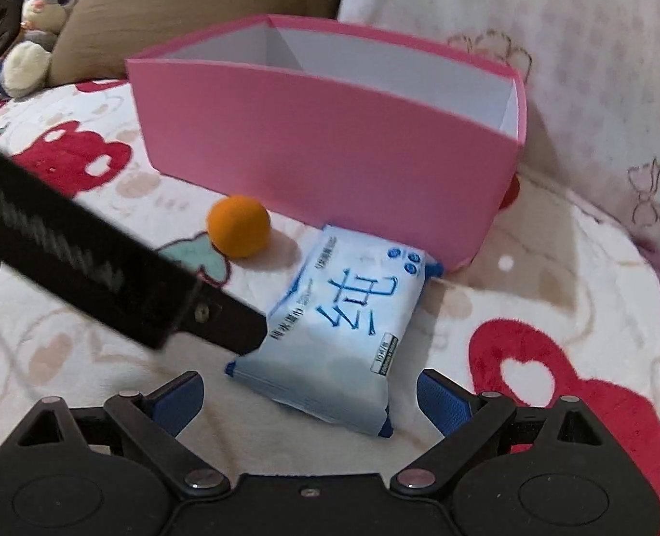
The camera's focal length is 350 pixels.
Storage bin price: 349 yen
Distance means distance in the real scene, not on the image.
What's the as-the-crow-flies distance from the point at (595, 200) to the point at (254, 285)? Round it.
Close to 13 inches.
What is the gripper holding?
Nothing; its jaws are open.
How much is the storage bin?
349 yen
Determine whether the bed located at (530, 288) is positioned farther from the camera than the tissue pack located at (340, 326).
Yes
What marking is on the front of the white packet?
It has a large blue Chinese character on it.
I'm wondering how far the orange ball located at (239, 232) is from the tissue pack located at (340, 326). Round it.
3 inches or so.
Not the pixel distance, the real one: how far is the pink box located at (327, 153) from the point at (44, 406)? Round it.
Around 7 inches.
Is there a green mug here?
No, there isn't.
